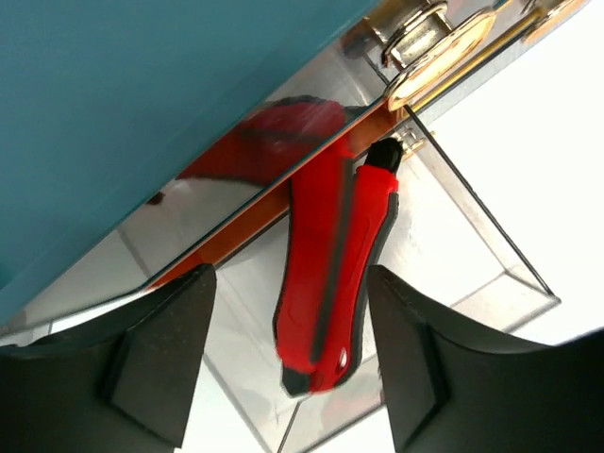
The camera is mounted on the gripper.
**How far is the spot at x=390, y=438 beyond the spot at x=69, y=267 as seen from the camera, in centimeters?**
21.4 cm farther.

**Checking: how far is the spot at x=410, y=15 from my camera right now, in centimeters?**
Depth: 10.6 cm.

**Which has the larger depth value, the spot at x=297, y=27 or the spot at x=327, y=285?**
It's the spot at x=327, y=285.

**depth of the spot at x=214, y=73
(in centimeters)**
Roughly 9.4 cm.

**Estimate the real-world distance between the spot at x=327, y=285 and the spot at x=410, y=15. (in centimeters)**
About 13.5 cm, straight-line.

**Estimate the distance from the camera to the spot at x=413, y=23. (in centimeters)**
I'd estimate 10.8 cm.

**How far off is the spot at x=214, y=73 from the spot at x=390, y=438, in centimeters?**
33.3 cm or so.

